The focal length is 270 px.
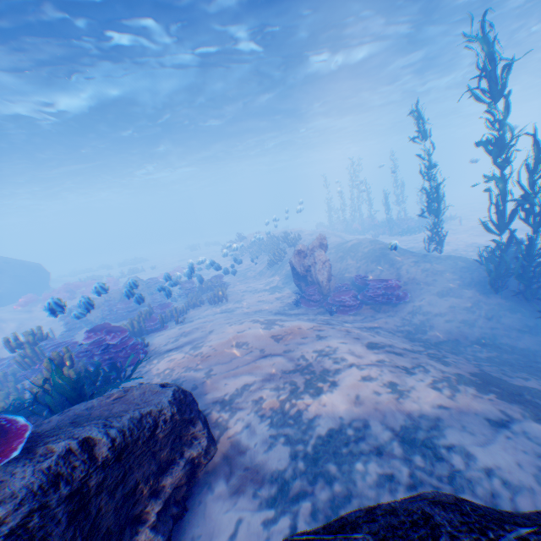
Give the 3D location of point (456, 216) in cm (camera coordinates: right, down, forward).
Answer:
(1899, -549, 2769)

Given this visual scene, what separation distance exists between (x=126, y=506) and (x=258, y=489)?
141 centimetres

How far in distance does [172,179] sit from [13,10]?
142ft

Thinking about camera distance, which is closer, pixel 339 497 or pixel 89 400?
pixel 339 497

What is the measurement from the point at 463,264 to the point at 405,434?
9530mm

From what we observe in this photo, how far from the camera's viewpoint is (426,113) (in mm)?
37250

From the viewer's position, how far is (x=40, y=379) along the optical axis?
6.62 meters

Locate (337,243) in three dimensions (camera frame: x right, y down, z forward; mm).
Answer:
(4119, -1684, 16578)

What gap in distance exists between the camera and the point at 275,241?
22.2 meters

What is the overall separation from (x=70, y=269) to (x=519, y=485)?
66697 millimetres

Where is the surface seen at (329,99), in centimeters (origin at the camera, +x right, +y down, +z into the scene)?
(523, -1523, 2406)

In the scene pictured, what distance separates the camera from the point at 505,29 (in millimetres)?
17500

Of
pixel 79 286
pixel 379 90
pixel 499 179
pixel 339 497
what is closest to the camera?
pixel 339 497

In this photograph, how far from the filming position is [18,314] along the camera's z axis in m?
17.6

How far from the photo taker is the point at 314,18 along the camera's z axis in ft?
41.8

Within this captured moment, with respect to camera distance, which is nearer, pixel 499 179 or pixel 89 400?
pixel 89 400

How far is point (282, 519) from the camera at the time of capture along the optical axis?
9.30 feet

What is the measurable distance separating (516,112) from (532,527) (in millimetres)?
73460

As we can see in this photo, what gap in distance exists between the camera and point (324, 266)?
1174 cm

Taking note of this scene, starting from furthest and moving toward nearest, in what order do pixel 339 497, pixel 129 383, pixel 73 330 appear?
pixel 73 330 → pixel 129 383 → pixel 339 497

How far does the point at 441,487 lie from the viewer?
2840 millimetres

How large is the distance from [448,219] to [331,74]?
16.6 metres

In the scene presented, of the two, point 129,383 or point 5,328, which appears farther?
point 5,328
